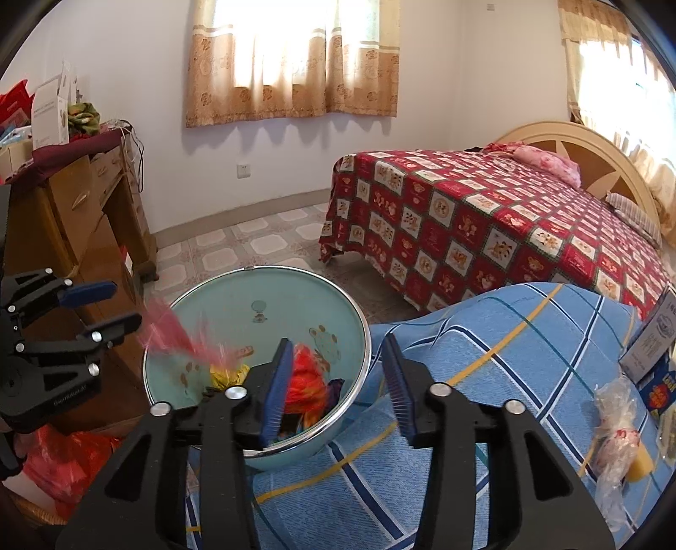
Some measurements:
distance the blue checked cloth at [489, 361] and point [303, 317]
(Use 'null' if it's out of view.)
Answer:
Approx. 0.23 metres.
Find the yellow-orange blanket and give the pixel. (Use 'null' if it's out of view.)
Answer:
null
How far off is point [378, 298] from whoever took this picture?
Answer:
Approx. 1.13 metres.
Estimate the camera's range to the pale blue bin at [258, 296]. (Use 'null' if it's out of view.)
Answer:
Approx. 0.32 metres.
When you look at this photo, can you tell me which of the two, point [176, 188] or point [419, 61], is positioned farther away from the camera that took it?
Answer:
Point [419, 61].
